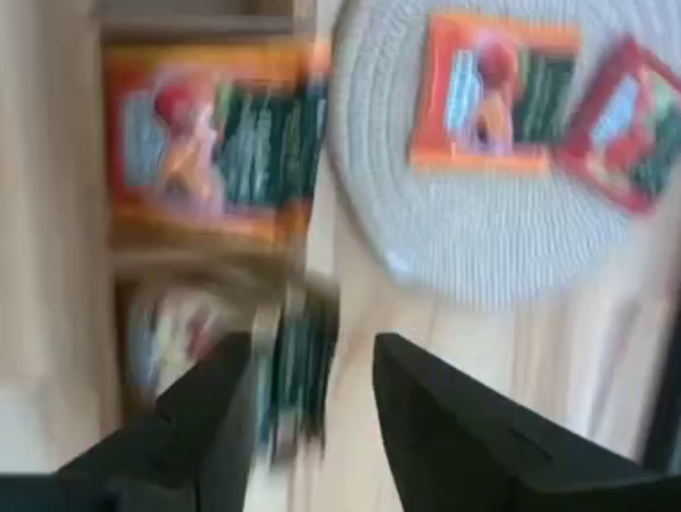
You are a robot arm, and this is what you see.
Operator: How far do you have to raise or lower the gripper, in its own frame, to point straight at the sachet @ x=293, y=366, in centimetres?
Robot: The gripper should go 5.7 centimetres down.
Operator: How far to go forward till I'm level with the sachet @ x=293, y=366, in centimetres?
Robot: Still 8.7 centimetres.
